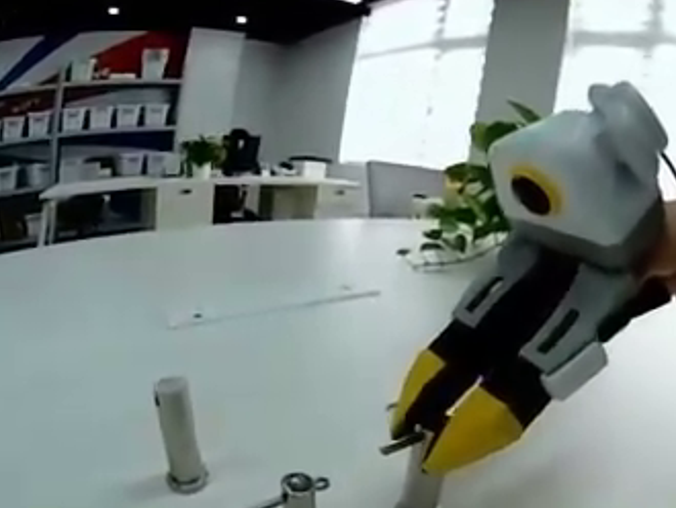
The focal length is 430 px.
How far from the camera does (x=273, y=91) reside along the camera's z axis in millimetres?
5844

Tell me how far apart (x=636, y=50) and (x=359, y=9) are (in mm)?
3271

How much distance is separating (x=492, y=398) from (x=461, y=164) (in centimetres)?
77.4

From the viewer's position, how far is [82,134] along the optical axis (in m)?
4.401

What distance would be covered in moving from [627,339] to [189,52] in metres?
5.868

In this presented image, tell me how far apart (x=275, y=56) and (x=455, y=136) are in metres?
3.570

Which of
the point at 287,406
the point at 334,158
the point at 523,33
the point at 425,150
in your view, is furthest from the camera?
the point at 334,158

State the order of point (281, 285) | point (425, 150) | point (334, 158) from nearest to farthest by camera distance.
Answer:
point (281, 285) → point (425, 150) → point (334, 158)

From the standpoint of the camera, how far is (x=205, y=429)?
0.273m

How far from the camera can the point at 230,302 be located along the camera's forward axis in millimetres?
527

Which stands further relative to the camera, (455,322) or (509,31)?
(509,31)

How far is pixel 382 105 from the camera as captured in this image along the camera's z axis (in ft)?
13.656

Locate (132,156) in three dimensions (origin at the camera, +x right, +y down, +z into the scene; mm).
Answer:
(-2544, -1295, 4859)

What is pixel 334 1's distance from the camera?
4.588 meters

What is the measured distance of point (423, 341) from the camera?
17.64 inches

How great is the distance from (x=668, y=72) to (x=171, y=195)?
318.6cm

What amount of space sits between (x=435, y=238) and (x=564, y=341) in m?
0.627

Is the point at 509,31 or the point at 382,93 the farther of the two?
the point at 382,93

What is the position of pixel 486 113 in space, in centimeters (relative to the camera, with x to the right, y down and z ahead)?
(102.8, -107.0, 295.1)

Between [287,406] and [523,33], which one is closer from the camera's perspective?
[287,406]

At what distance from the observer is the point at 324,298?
55.9 cm

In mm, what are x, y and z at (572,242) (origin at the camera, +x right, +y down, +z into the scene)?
(107, -9, 180)

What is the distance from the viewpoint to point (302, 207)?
3.749m
